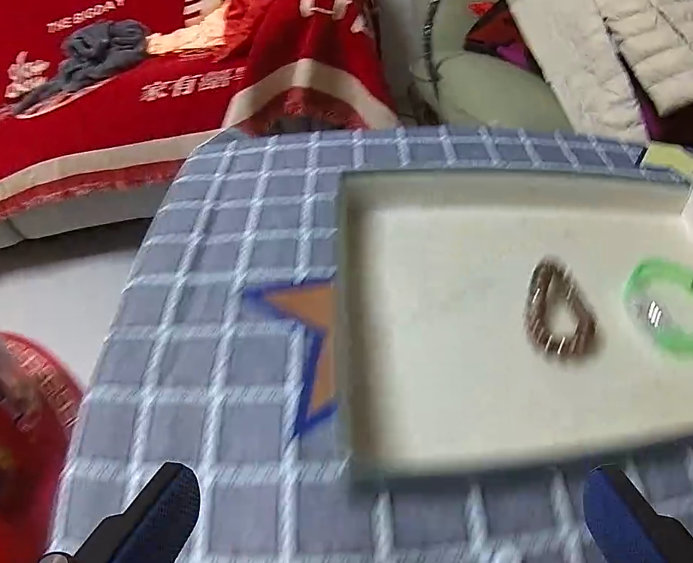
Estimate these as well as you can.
Distance (the red blanket at [100, 46], the cream quilted jacket at [649, 23]) (millimeters)	1245
the spot at pixel [42, 287] distance from the spot at pixel [147, 353] (millimeters)	1165
the spot at pixel [74, 448] vs the spot at pixel [549, 548] depth delta (millimeters)	45
camera depth of the red blanket at [100, 46] (millimeters)	1014
larger camera distance the spot at pixel [449, 388] or the cream quilted jacket at [649, 23]	cream quilted jacket at [649, 23]
